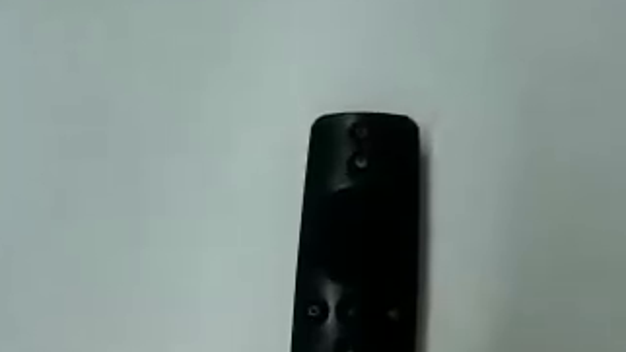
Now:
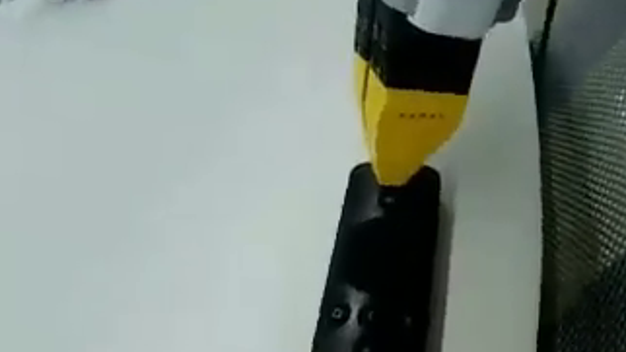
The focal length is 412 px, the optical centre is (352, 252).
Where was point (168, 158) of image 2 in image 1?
[499, 149]
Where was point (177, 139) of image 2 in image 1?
[495, 116]
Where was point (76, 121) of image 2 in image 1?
[243, 67]
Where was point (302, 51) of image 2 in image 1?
[580, 2]
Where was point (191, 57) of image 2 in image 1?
out of view
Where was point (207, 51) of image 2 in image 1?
out of view
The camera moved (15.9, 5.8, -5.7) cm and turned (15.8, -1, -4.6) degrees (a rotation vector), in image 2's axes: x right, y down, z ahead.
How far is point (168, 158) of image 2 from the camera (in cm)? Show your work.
In image 1: (499, 149)
Lens distortion: too large to triangulate
Depth by eye ~ 20.4 cm
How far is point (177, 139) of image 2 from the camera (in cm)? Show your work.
In image 1: (495, 116)
Lens distortion: too large to triangulate
Depth by eye ~ 21.1 cm
